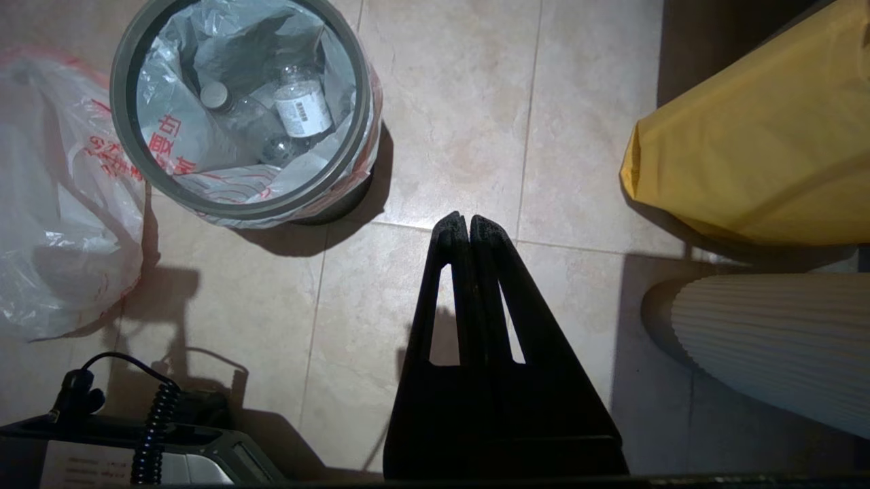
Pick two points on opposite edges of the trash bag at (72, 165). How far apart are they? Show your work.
True span ~ 41.6 cm
Endpoints: (72, 57), (72, 330)
Apparent span = 330 - 57 = 273 px
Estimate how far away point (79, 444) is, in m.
0.432
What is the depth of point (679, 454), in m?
0.683
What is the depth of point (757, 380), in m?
0.464
